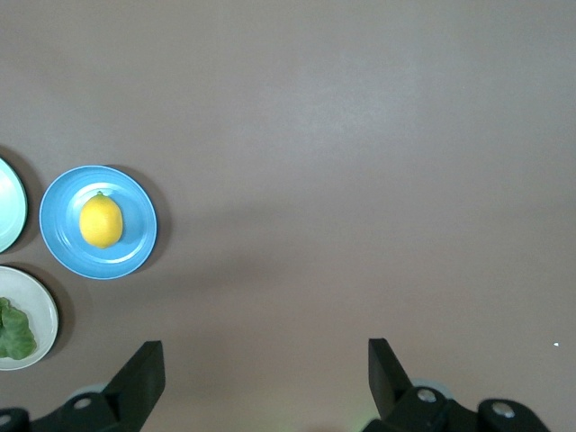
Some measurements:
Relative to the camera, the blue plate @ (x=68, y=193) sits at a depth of 0.60 metres.
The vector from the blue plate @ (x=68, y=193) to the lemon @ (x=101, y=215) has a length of 0.10 metres.
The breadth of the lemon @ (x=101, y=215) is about 0.07 metres.
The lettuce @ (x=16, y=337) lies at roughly 0.63 metres from the camera.
